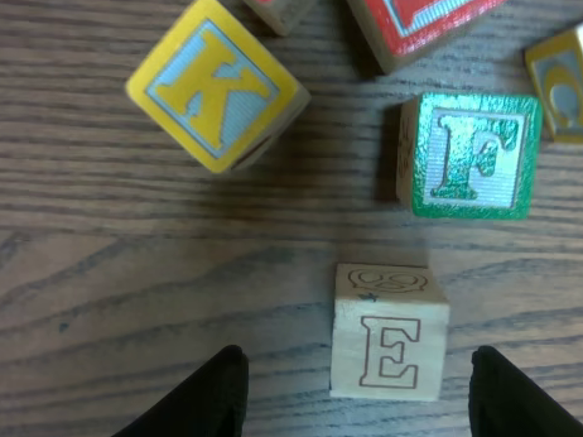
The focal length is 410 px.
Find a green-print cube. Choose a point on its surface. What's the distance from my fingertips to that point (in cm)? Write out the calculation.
Where the fingertips would meet: at (349, 369), depth ≈ 9.5 cm
Green-print cube: at (468, 133), depth ≈ 9.5 cm
Ahead = object depth - fingertip depth = 9.5 - 9.5 = 0.0 cm
Right of the fingertips ≈ 2.8 cm
Down from the fingertips ≈ -5.5 cm
Total distance = √(ahead² + right² + down²) = √(0.0² + 2.8² + (-5.5)²) = 6.2 cm
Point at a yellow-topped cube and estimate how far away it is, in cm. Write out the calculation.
Location: (213, 89)
Edge pixels: (173, 137), (259, 43)
Apparent span = √((259 - 173)² + (137 - 43)²) = 127 px
Real span ≈ 2.9 cm
Distance from the camera = focal length · real span / apparent span = 410 · 2.9 / 127 = 9.4 cm
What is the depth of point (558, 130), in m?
0.119
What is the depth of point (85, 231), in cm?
13.1
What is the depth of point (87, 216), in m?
0.130
